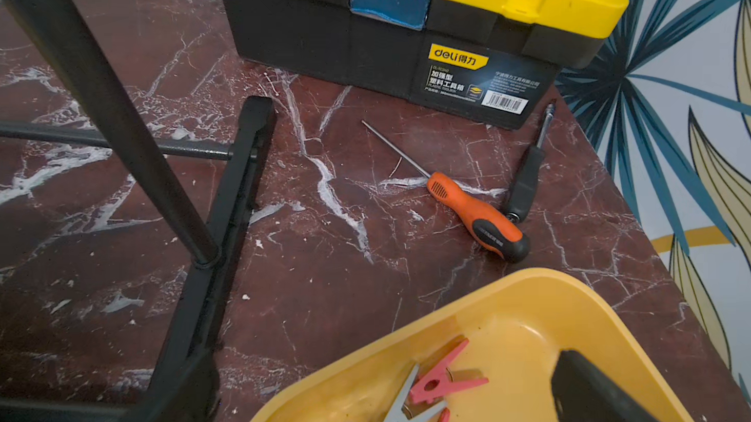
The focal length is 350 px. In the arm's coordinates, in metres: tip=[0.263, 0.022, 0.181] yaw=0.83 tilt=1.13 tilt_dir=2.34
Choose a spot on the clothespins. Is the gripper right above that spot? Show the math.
Clothespins: at (422, 387)
Spot straight below the gripper: (353, 420)
Offset right in the image ≈ 0.045 m
Offset up in the image ≈ 0.017 m
Image right, in the arm's axes = (cos(yaw), sin(yaw)) = (cos(0.83), sin(0.83)) = (0.675, 0.738)
Image up, in the arm's axes = (-sin(yaw), cos(yaw)) = (-0.738, 0.675)
Move = offset right · image right + offset up · image up = 0.045 · (0.675, 0.738) + 0.017 · (-0.738, 0.675) = (0.018, 0.045) m
Goal = tip + move = (0.263, 0.022) + (0.018, 0.045) = (0.281, 0.067) m
Length of the move = √(0.018² + 0.045²) = 0.048 m
Lined up (within 0.02 m)? 0.048 ≥ 0.02, so no
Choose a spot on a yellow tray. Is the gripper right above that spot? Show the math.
Yellow tray: at (512, 337)
Spot straight below the gripper: (353, 420)
Offset right in the image ≈ 0.119 m
Offset up in the image ≈ 0.052 m
Image right, in the arm's axes = (cos(yaw), sin(yaw)) = (cos(0.83), sin(0.83)) = (0.675, 0.738)
Image up, in the arm's axes = (-sin(yaw), cos(yaw)) = (-0.738, 0.675)
Move = offset right · image right + offset up · image up = 0.119 · (0.675, 0.738) + 0.052 · (-0.738, 0.675) = (0.042, 0.123) m
Goal = tip + move = (0.263, 0.022) + (0.042, 0.123) = (0.305, 0.145) m
Length of the move = √(0.042² + 0.123²) = 0.130 m
Lined up (within 0.02 m)? 0.130 ≥ 0.02, so no
